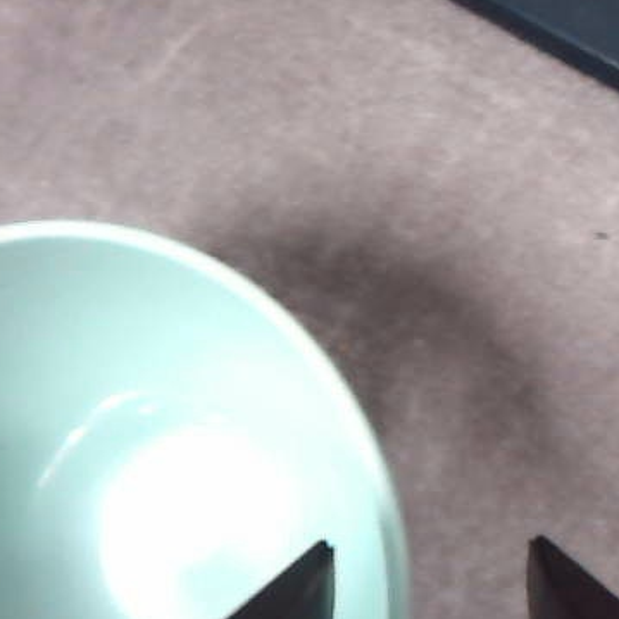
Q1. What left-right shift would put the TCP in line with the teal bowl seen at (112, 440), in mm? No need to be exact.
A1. 70 left

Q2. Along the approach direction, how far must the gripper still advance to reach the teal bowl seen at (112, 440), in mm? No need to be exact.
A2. 51

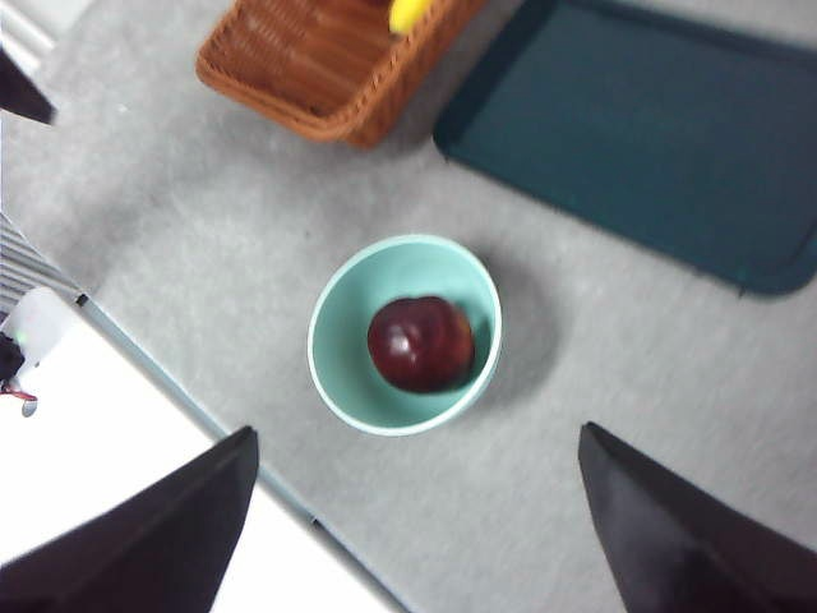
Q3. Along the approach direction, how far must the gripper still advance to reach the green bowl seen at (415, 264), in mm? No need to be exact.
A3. 249

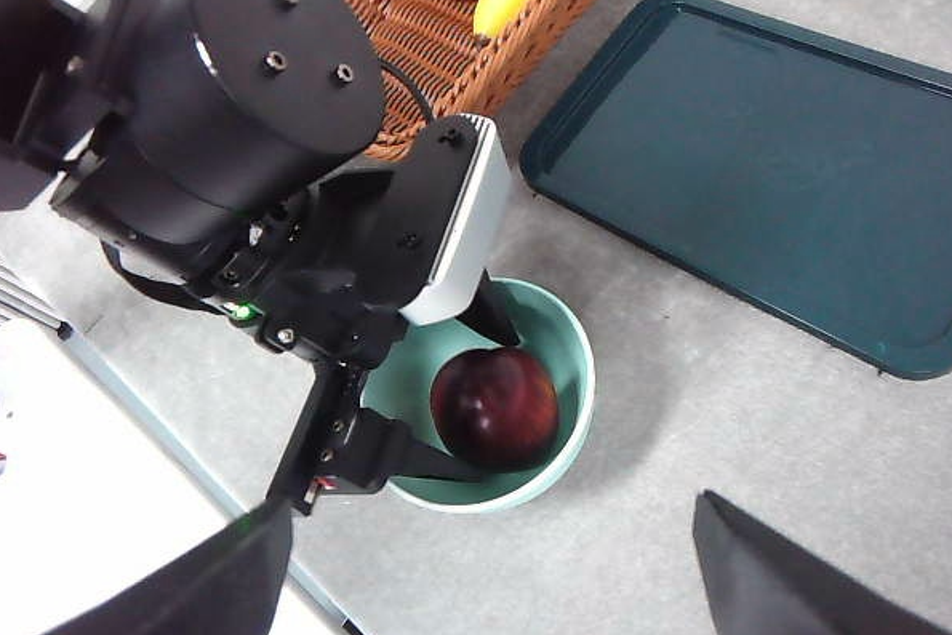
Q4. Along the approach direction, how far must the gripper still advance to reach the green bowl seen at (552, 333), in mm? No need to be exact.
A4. 232

